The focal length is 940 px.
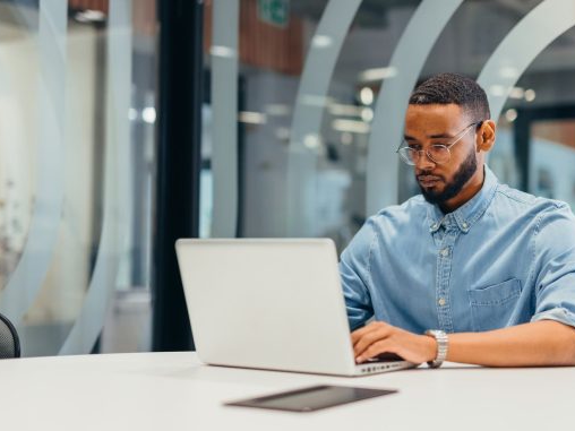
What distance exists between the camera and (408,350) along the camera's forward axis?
1.97 metres

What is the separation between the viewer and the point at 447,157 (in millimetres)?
2467

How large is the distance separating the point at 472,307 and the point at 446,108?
53cm

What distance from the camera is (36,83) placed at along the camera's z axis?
3654 mm

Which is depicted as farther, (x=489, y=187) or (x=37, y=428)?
(x=489, y=187)

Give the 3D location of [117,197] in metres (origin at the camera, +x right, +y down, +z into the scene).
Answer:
(-0.71, -0.08, 3.96)

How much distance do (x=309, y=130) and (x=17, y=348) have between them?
5.11 ft

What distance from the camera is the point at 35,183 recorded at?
3.65m

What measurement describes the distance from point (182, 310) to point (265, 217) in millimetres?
610

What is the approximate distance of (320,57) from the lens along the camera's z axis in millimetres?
3666

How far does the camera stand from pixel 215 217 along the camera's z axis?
3.98 metres

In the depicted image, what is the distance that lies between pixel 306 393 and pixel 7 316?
7.27 ft

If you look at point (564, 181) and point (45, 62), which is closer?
point (564, 181)

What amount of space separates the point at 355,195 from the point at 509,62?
0.76m

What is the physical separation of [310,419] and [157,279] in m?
2.78

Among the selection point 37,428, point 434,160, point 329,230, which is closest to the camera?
point 37,428

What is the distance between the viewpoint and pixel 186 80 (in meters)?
4.08

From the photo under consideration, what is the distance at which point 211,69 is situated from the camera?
401cm

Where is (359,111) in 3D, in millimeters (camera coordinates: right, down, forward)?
(269, -390, 3518)

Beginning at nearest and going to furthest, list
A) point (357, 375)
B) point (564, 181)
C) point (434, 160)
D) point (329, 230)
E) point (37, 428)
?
1. point (37, 428)
2. point (357, 375)
3. point (434, 160)
4. point (564, 181)
5. point (329, 230)

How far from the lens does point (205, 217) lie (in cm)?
403

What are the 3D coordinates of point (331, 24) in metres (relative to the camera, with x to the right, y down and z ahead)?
(0.17, -0.74, 3.64)

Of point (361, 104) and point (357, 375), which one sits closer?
point (357, 375)
